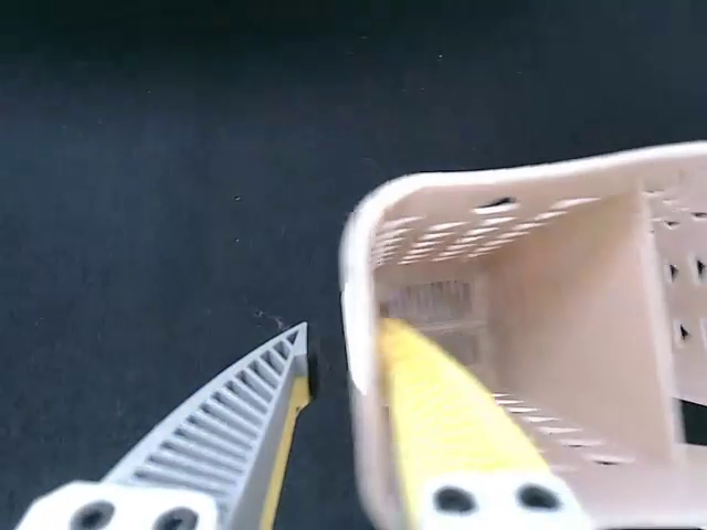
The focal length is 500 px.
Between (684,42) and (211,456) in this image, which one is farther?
(684,42)

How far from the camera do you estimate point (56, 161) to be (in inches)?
10.26

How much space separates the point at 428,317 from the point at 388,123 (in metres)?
0.104

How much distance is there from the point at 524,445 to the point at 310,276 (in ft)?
0.588

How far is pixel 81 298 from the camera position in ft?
0.825

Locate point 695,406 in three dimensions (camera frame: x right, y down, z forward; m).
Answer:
(0.177, 0.074, 0.250)

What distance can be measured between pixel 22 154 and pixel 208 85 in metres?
0.102

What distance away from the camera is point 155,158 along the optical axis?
26.2 cm

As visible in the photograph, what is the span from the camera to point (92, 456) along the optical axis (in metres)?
0.242

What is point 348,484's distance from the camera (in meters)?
0.242

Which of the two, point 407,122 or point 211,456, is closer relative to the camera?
point 211,456

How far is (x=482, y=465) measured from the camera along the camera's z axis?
0.264ft

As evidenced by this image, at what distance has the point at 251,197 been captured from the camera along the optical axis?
26.0 cm

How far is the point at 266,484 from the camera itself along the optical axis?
90 millimetres

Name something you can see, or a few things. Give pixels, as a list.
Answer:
- basket [574, 299]

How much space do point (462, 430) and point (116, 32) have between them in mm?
274

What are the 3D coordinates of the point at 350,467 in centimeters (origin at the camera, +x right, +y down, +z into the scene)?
(0.4, 10.1, 24.3)
